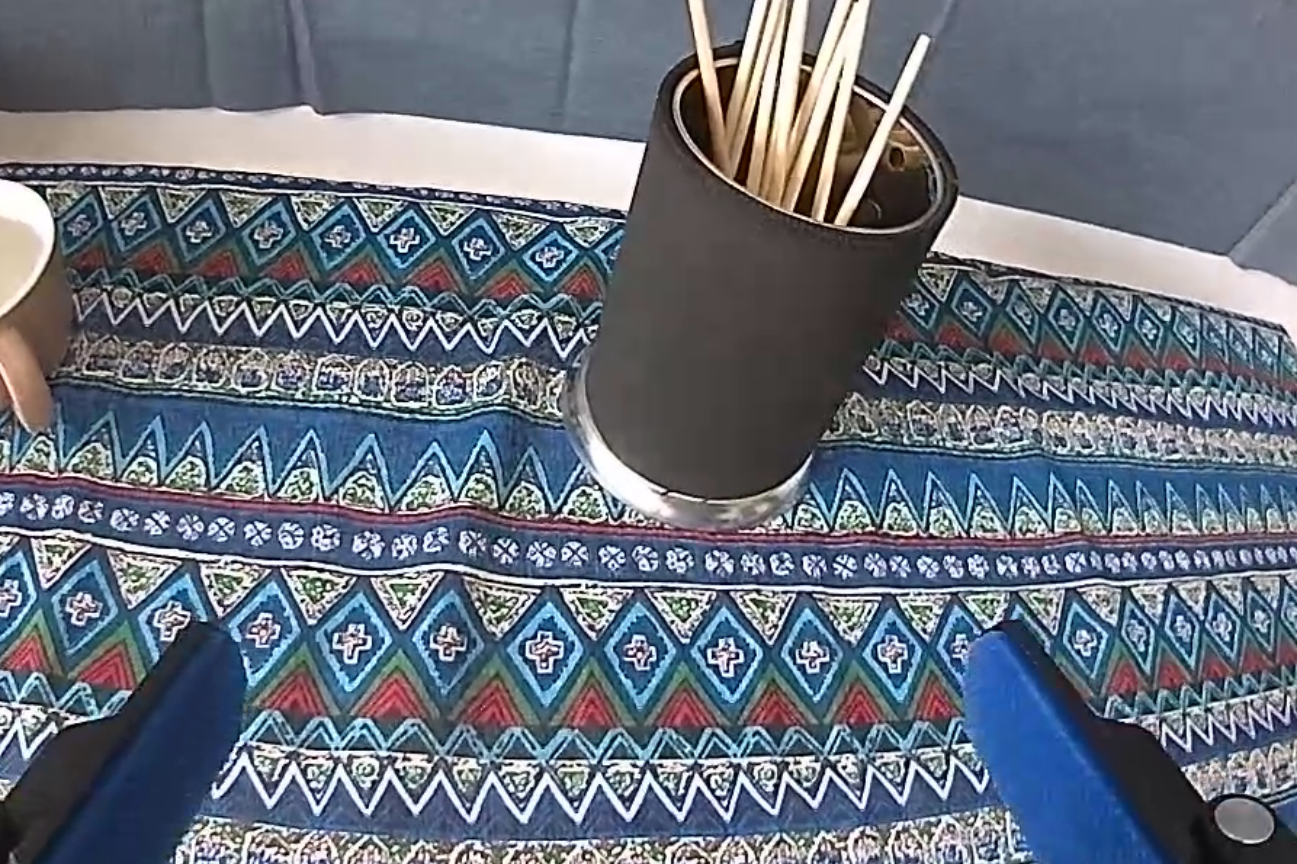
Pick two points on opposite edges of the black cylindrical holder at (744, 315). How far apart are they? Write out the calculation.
Physical size ≈ 9.8 cm
Edges: (615, 266), (875, 344)
Size in the image = √((875 − 615)² + (344 − 266)²) = 271 px
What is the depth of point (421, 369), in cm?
39.5
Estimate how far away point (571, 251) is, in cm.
45.5
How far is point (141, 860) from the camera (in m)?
0.076
